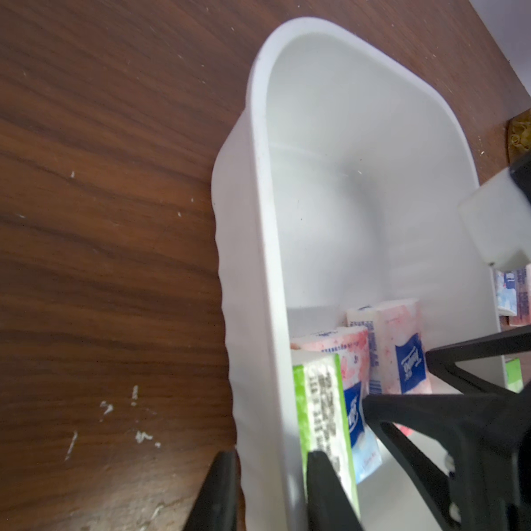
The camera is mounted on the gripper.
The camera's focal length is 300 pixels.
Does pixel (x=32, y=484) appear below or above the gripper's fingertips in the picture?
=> below
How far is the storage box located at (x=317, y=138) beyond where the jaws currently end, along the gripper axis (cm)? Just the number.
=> 13.6
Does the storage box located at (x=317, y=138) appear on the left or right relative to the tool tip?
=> right
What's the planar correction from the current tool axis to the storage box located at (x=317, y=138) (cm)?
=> right: 2.4, up: 8.1
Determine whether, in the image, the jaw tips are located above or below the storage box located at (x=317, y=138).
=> below
